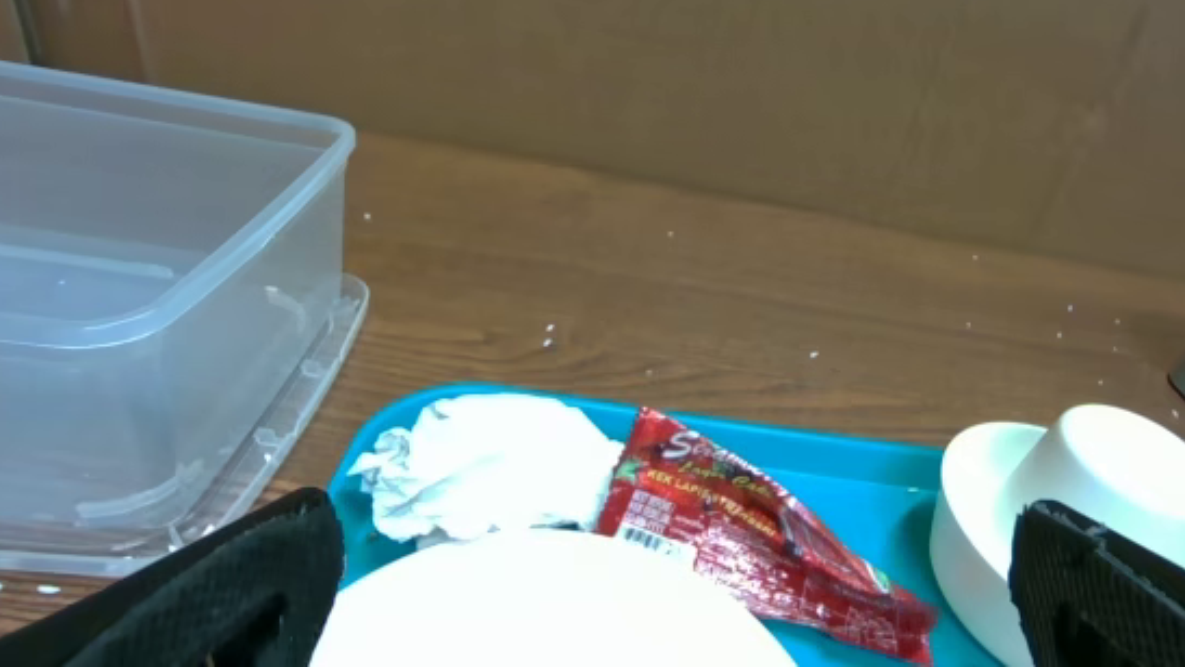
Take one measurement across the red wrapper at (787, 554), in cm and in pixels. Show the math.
Real span ≈ 13.4 cm
Opposite edges: (617, 466), (931, 629)
Apparent span = √((931 - 617)² + (629 - 466)²) = 354 px
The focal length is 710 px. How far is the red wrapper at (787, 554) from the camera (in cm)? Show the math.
Distance from the camera = focal length × real span / apparent span = 710 × 13.4 / 354 = 26.9 cm
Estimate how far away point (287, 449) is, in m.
0.297
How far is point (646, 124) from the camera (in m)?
0.595
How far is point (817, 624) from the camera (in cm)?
26.5
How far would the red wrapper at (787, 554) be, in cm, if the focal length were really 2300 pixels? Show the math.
Distance from the camera = focal length × real span / apparent span = 2300 × 13.4 / 354 = 87.1 cm
